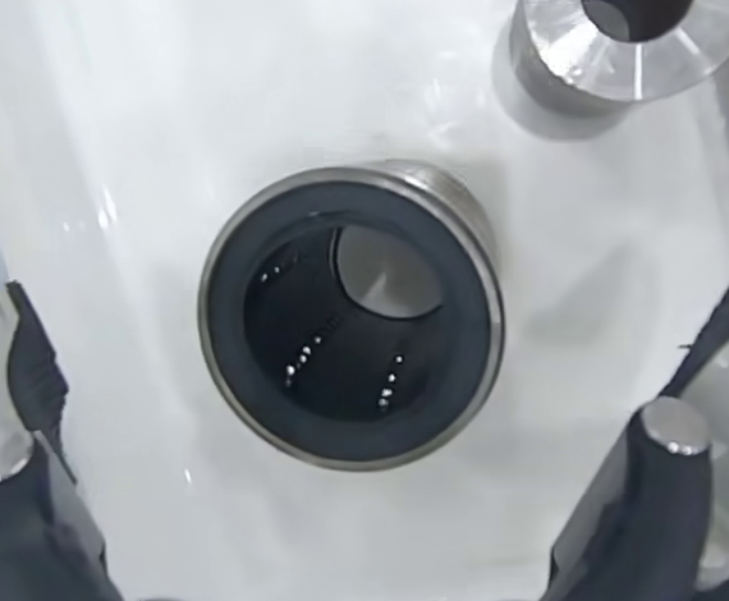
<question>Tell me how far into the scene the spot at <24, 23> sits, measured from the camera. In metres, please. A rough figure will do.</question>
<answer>0.17</answer>
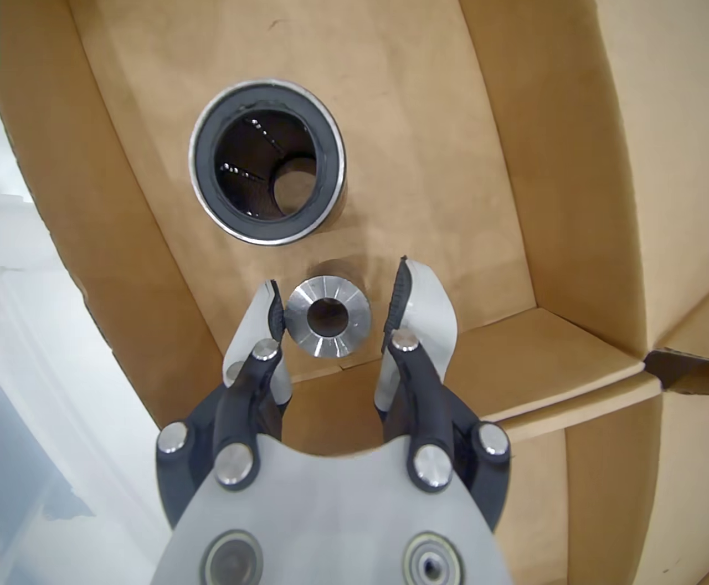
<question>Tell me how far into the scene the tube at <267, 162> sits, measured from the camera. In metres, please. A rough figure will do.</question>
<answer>0.12</answer>
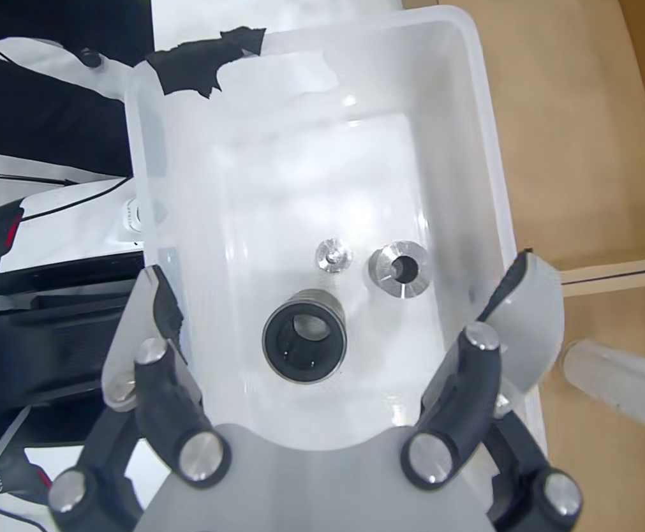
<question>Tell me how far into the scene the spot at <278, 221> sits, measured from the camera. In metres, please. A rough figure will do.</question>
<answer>0.25</answer>
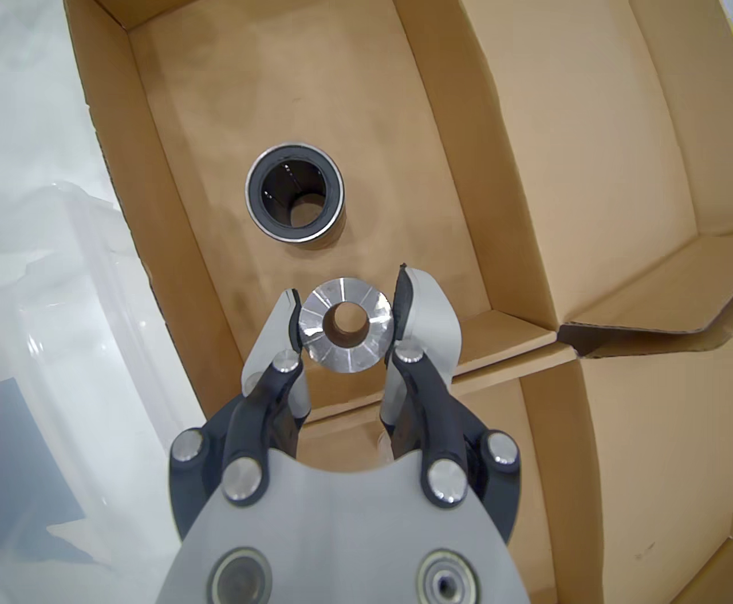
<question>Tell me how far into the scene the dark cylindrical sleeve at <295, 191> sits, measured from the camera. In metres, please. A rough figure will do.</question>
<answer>0.19</answer>
